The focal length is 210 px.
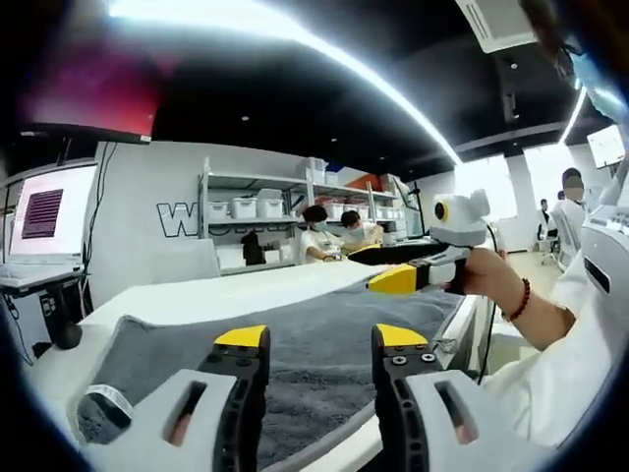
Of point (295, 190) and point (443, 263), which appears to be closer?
point (443, 263)

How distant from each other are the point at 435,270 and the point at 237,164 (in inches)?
129.85

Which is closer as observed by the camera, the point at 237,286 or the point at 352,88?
the point at 237,286

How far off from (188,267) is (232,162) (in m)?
2.323

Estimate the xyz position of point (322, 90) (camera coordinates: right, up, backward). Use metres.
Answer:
(0.057, 1.817, -2.168)

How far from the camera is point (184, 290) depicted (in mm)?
685

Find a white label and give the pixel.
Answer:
(110,392)

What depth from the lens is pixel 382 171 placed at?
489.8 cm

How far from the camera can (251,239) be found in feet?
8.931

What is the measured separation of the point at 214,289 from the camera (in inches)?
27.69

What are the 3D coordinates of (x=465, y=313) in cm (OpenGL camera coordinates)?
(23.2, -12.3, -25.1)

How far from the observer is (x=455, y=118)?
270.0 cm

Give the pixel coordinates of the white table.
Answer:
(246, 285)

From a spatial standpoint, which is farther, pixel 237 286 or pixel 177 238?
pixel 177 238

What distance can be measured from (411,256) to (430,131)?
11.824 ft

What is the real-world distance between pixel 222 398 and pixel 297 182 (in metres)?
2.950

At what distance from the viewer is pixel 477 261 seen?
7.97 inches

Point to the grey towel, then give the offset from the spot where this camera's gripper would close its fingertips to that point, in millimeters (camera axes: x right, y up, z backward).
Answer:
(314,344), offset (-2, -90, -117)

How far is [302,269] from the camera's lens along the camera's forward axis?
1.111 m

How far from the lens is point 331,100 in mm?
2376
